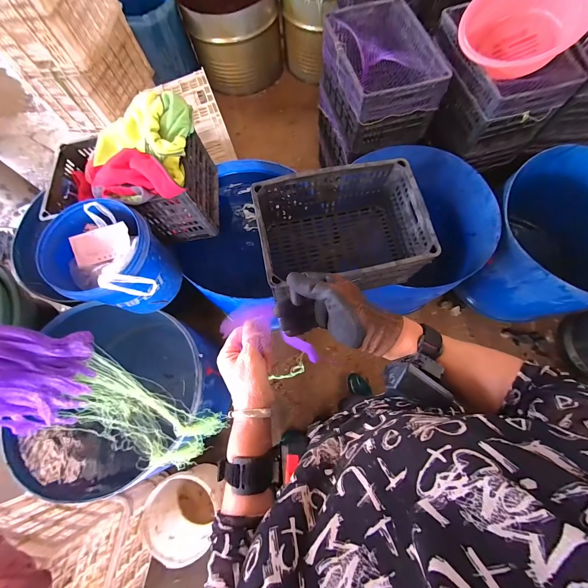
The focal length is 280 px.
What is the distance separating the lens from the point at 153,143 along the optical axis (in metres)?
0.727

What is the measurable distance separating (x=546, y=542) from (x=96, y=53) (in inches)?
72.51

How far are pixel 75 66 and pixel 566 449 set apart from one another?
5.791 feet

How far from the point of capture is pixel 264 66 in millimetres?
1833

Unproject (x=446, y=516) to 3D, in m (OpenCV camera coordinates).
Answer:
(0.088, 0.128, 0.162)

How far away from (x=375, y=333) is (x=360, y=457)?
127 millimetres

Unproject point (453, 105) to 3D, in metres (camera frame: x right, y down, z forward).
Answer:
(0.598, -0.708, 1.039)

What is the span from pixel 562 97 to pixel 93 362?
1603 millimetres

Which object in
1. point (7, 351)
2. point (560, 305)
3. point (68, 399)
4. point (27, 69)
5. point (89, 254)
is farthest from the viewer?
point (27, 69)

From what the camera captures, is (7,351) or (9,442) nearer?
(7,351)

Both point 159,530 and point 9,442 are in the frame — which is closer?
point 9,442

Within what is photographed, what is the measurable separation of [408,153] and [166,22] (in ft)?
4.827

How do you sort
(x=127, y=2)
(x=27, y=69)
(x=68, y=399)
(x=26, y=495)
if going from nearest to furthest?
(x=68, y=399) < (x=26, y=495) < (x=27, y=69) < (x=127, y=2)

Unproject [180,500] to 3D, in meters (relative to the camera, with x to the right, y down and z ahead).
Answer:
(-0.435, 0.795, 1.101)

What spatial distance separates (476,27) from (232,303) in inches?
51.23

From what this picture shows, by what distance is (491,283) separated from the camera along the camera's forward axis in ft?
3.667

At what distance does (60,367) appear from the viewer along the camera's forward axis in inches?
25.46

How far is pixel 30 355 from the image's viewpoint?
1.930 feet

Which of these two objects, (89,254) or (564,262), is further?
(564,262)

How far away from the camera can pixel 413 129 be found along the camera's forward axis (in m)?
1.010

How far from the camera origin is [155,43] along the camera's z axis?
4.904 ft

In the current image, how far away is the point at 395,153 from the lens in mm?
1059

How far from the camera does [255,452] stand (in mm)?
311
